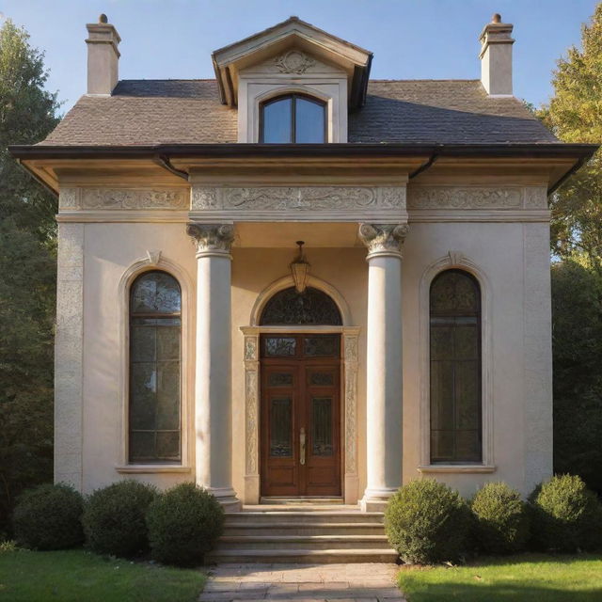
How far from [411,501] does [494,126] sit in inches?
276

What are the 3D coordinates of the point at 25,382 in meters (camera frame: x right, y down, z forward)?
(-5.41, 1.60, 14.96)

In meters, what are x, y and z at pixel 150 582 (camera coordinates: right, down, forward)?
(-1.98, 3.71, 10.02)

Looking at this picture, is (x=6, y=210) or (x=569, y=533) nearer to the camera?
(x=569, y=533)

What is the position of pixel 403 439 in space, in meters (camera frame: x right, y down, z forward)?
(1.79, 2.41, 13.23)

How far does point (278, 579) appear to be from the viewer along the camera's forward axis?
10.7m

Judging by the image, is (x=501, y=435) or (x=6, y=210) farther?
(x=6, y=210)

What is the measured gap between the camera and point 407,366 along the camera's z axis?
13359 mm

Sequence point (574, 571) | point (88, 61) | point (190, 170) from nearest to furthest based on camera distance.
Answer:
1. point (574, 571)
2. point (190, 170)
3. point (88, 61)

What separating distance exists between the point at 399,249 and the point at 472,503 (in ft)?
13.9

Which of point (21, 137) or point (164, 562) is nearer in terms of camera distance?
point (164, 562)

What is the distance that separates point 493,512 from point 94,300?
24.7ft

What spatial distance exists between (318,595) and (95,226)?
7.36 m

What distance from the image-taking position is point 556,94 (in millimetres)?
24250

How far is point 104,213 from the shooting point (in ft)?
44.1

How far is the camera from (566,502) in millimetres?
11836

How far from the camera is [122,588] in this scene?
9719mm

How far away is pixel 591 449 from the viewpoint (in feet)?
53.5

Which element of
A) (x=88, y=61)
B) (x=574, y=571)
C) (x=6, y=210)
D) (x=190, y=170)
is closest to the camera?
(x=574, y=571)

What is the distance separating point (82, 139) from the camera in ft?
44.6

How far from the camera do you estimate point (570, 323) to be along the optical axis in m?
17.3

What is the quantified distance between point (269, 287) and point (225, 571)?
5.22 meters

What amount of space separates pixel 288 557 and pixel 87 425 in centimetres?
418
